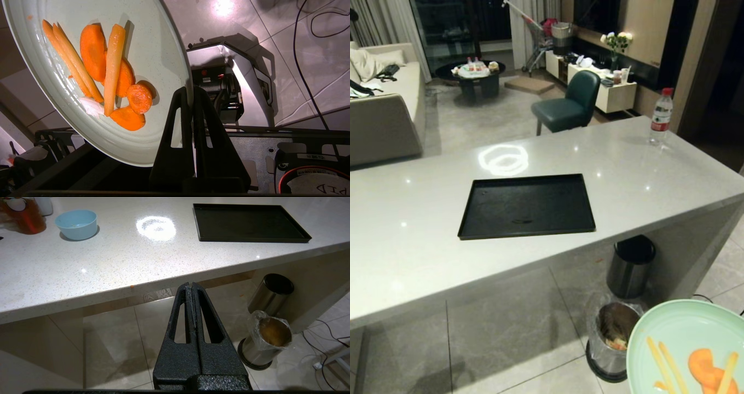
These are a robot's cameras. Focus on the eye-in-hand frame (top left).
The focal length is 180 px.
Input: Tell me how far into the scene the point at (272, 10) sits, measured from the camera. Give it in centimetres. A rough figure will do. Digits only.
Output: 89
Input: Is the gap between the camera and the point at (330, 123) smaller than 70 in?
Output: yes
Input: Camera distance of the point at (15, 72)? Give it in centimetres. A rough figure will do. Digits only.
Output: 86
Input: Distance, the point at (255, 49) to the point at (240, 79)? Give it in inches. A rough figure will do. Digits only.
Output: 12
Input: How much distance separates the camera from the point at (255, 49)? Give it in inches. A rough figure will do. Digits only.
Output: 40
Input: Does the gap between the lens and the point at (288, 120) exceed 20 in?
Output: yes
